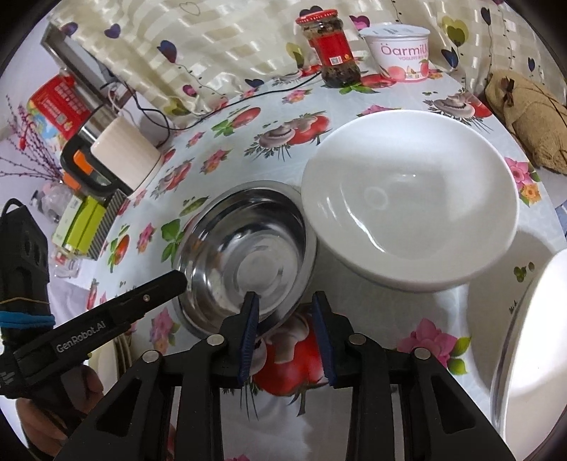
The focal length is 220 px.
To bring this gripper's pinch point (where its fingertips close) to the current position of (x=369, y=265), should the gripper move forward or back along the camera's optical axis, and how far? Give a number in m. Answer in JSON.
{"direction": "back", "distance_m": 0.056}

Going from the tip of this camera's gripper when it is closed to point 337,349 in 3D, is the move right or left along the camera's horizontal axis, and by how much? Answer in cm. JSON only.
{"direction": "right", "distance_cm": 2.0}

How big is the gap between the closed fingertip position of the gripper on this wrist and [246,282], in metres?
0.055

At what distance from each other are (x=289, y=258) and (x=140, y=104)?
560 mm

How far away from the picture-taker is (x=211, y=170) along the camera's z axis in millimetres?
297

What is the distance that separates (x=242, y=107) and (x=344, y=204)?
1.329 ft

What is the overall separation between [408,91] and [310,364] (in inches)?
13.34

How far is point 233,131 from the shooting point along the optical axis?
0.340m

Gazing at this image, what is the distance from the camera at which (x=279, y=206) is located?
6.57 inches

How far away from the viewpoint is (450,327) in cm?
9.8

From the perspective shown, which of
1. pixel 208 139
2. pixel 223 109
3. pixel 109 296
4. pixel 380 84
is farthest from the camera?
pixel 223 109

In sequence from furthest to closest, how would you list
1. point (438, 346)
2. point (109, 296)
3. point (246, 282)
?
point (109, 296)
point (246, 282)
point (438, 346)

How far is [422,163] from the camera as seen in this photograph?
0.353 feet

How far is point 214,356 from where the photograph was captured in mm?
70

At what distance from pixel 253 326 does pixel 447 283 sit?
86mm

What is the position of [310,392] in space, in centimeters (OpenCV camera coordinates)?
(1.8, 10.0, 11.8)

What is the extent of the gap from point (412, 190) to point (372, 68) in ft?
1.103

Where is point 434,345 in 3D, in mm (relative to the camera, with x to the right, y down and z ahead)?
(93, 64, 98)

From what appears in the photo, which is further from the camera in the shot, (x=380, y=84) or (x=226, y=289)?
(x=380, y=84)

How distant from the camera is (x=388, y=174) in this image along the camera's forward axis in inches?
4.66

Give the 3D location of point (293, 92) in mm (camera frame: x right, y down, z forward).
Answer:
(20, -269, 329)

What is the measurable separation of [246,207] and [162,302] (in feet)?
0.332

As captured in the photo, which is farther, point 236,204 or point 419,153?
point 236,204

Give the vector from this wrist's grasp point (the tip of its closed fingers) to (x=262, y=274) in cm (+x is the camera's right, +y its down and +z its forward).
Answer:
(-1.8, -1.0, 4.3)

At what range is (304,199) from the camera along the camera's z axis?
3.85 inches

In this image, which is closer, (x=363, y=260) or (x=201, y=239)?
(x=363, y=260)

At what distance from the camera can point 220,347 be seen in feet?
0.239
